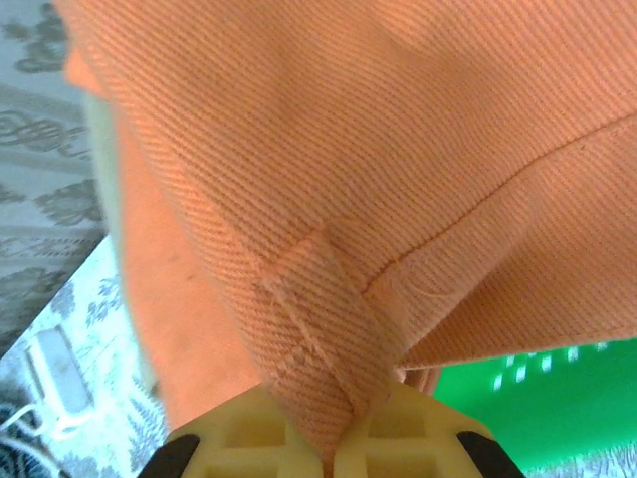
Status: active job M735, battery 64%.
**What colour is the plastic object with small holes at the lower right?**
Bright green

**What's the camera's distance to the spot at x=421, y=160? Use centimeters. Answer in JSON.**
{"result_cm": 8}

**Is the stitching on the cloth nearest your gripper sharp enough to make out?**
Yes, it's clearly visible

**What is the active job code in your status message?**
The active job code is M735.

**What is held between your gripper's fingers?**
A corner of ribbed fabric

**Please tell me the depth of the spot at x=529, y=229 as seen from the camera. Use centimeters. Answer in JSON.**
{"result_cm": 8}

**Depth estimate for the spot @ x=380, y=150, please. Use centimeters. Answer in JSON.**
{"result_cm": 8}

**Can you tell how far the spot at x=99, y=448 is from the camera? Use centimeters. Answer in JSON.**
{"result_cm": 38}

